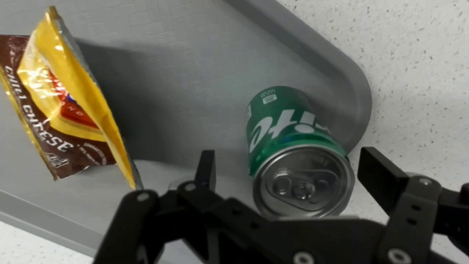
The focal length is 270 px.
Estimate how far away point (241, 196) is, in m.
0.273
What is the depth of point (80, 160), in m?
0.212
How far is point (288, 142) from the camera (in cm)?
13.5
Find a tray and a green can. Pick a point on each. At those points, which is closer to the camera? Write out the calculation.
Tray: pixel (190, 73), depth ≈ 22.0 cm
Green can: pixel (289, 146), depth ≈ 13.3 cm
Depths: 13.3 < 22.0
Answer: green can
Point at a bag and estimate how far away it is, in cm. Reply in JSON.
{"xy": [62, 117], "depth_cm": 18.9}
